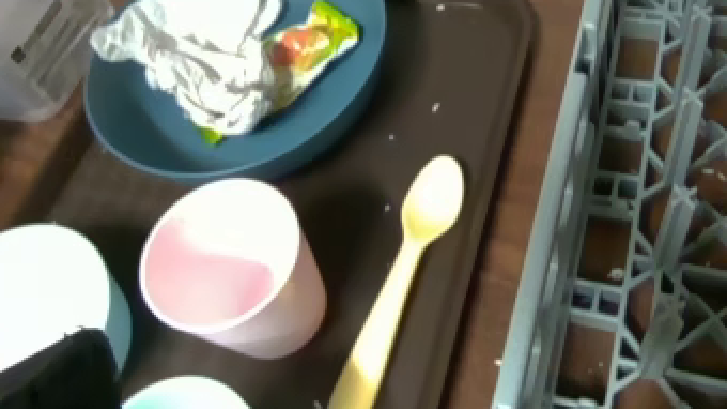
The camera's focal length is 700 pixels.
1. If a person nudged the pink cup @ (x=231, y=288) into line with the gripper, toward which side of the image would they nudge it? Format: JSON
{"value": "right"}
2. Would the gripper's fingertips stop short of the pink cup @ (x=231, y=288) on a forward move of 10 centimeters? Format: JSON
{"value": true}
